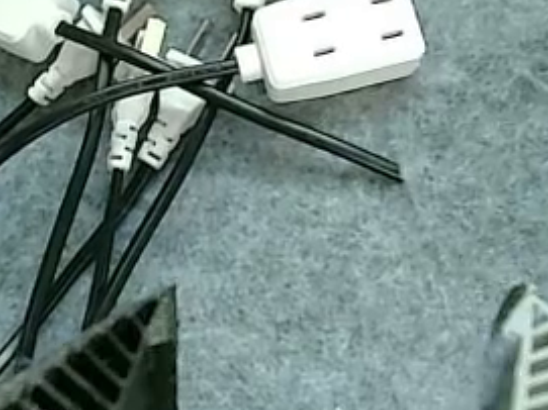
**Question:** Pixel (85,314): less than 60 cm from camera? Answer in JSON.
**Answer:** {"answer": true}

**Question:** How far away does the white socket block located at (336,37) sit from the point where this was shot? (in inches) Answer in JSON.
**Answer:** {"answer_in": 10.9}

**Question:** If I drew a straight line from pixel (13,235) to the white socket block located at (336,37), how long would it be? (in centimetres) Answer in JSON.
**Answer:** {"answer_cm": 13.0}

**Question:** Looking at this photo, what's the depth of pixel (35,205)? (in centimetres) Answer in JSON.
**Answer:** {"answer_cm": 31.2}

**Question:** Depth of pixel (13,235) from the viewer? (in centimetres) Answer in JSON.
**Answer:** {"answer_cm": 31.2}

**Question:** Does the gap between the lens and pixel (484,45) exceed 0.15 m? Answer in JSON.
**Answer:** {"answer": true}

